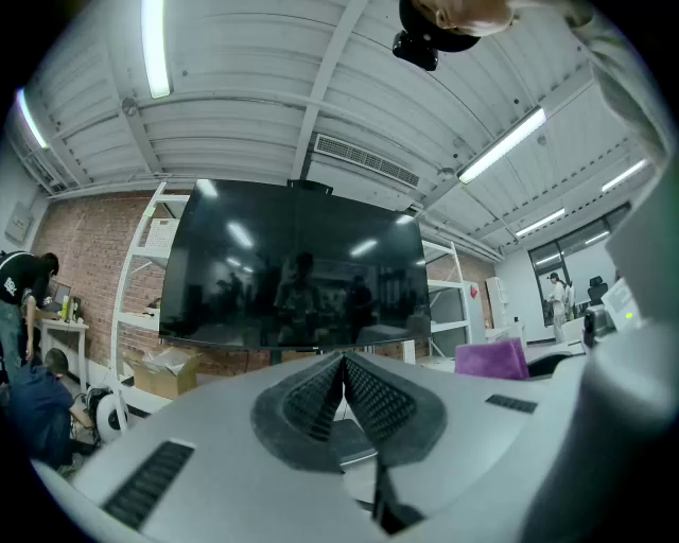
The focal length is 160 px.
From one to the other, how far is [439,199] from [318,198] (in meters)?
2.09

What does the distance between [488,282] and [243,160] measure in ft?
17.92

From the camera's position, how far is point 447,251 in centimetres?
167.9

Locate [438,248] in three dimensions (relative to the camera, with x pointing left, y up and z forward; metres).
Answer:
(-1.111, 0.277, 1.612)

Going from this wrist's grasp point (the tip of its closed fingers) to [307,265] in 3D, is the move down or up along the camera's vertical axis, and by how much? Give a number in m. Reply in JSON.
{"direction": "up", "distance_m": 0.085}

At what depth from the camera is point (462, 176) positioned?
1340 mm

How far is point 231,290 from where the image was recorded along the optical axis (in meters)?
0.52

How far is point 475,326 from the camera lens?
169.8 cm

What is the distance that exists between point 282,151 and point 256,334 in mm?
1929

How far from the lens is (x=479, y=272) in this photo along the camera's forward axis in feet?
10.68

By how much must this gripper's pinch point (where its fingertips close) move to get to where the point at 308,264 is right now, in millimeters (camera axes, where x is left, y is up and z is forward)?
(130, 89, 522)

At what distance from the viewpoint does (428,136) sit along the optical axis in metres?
1.30

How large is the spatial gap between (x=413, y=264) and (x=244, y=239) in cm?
81.2

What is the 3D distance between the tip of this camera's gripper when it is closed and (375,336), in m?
0.61

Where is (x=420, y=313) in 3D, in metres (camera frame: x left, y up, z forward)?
(-0.421, -0.206, 0.763)

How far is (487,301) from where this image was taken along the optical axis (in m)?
3.10

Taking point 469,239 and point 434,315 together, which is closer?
point 434,315

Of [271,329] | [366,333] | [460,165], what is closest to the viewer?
[271,329]

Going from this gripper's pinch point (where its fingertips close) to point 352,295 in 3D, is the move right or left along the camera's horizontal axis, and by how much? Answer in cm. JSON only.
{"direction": "right", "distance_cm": 5.0}

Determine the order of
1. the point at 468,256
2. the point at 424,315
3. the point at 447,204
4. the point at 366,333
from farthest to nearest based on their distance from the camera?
the point at 468,256
the point at 447,204
the point at 424,315
the point at 366,333

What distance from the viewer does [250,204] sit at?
0.61 metres

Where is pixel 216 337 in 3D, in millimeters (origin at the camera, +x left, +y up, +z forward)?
(429, -227, 465)

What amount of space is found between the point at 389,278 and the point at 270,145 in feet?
6.22

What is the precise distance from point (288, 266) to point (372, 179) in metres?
1.60

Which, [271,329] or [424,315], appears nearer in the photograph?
[271,329]

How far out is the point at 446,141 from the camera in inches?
51.85

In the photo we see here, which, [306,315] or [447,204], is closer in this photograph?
[306,315]
